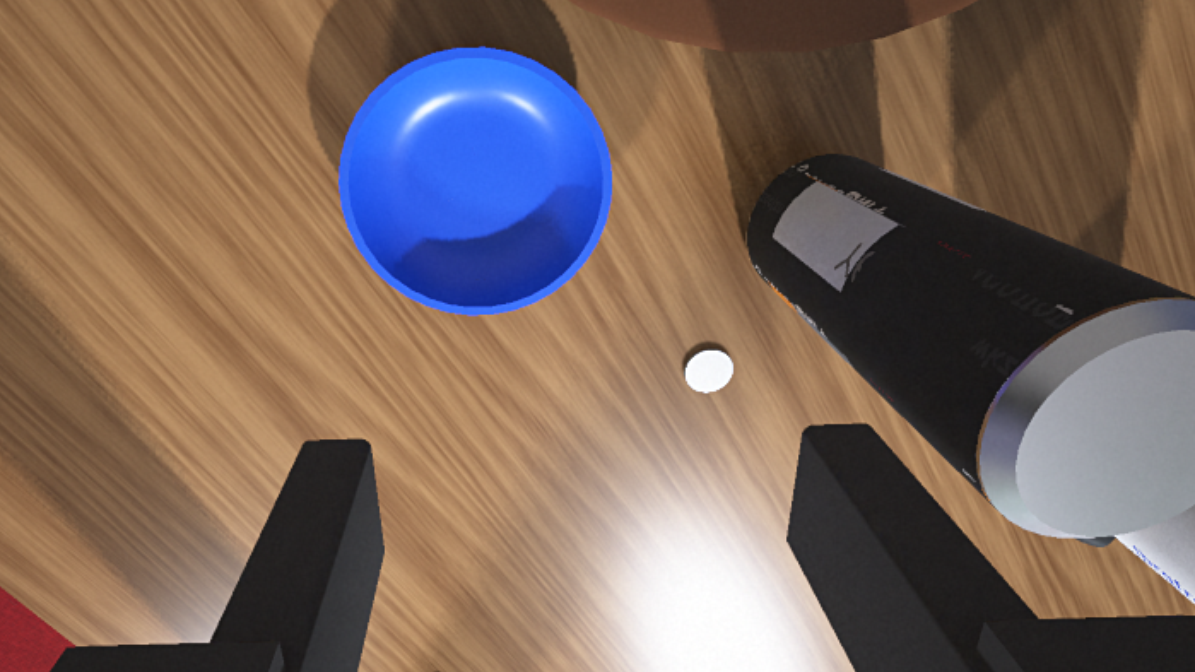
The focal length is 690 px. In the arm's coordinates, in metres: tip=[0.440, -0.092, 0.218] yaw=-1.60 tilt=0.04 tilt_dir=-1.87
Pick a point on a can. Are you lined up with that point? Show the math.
Can: at (1007, 347)
Spot straight below the gripper: (529, 227)
Gap right in the image ≈ 0.082 m
Gap up in the image ≈ 0.010 m (measured in the arm's xy plane; from this camera angle, the point appears below the landing spot)
Image right, in the arm's axes = (cos(yaw), sin(yaw)) = (cos(-1.60), sin(-1.60)) = (-0.029, -1.000)
Image up, in the arm's axes = (-sin(yaw), cos(yaw)) = (1.000, -0.029)
Move = gap right * image right + gap up * image up = 0.082 * (-0.029, -1.000) + 0.010 * (1.000, -0.029) = (0.008, -0.082) m
Target = tip + move = (0.440, -0.092) + (0.008, -0.082) = (0.448, -0.174) m
Length of the move = sqrt(0.008^2 + (-0.082)^2) = 0.082 m
Lined up (within 0.02 m)? 0.082 >= 0.02, so no
